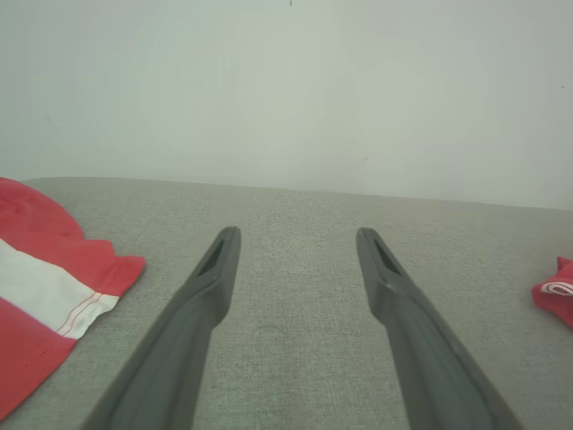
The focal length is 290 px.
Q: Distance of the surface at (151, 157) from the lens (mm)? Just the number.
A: 560
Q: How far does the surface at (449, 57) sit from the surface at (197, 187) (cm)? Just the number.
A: 50
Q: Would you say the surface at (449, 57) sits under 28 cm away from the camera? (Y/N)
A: N
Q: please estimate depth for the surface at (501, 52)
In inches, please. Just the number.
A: 20
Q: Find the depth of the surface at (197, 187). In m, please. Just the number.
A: 0.39
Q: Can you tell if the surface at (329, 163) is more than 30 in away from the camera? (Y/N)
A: N
